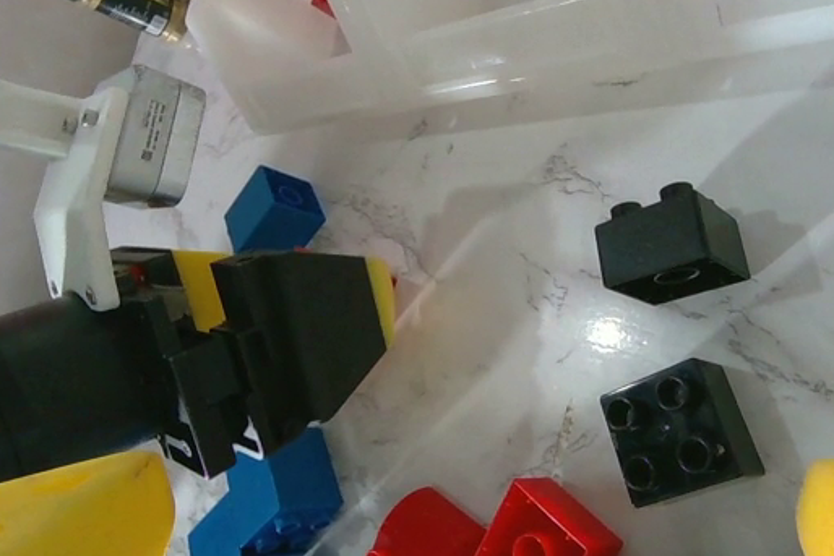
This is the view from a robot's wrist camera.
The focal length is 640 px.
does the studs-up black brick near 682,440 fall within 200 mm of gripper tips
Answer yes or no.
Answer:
yes
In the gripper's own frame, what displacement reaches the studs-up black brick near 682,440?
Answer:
50 mm right / 41 mm down / 57 mm forward
